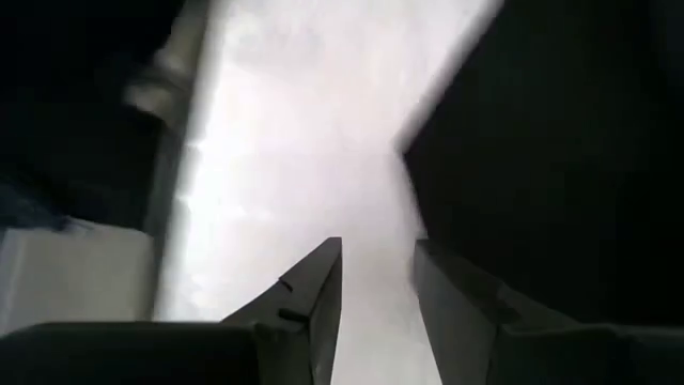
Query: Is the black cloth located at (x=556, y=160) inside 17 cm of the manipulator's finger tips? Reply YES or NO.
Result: YES
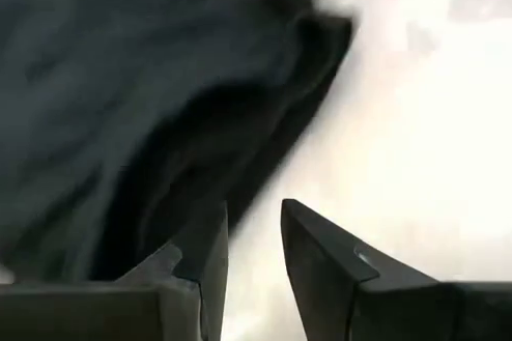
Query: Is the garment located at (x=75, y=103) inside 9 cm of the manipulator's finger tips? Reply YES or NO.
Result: NO
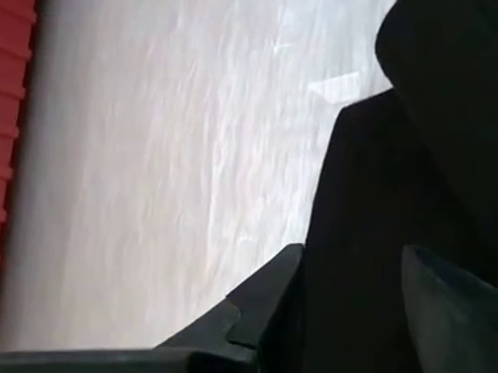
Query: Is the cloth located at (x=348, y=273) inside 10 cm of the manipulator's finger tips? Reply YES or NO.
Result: YES
